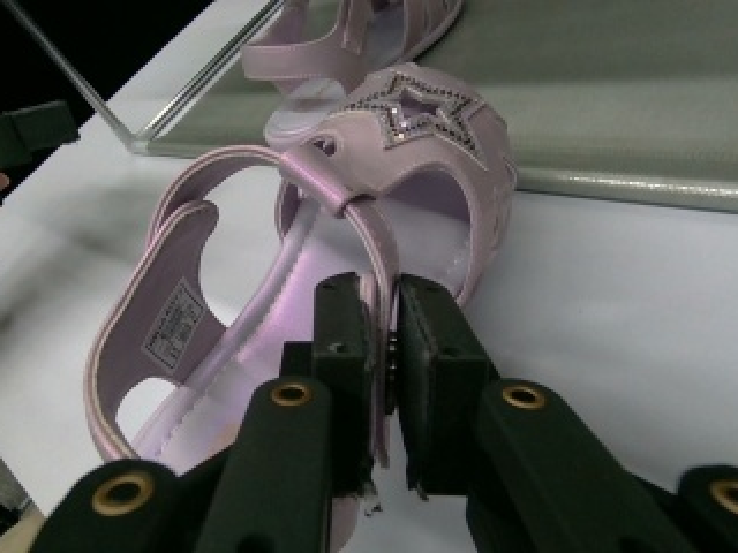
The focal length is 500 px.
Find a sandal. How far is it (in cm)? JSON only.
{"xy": [400, 169], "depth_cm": 11.8}
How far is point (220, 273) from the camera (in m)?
0.279
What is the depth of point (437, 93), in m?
0.148
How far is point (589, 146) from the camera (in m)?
0.214
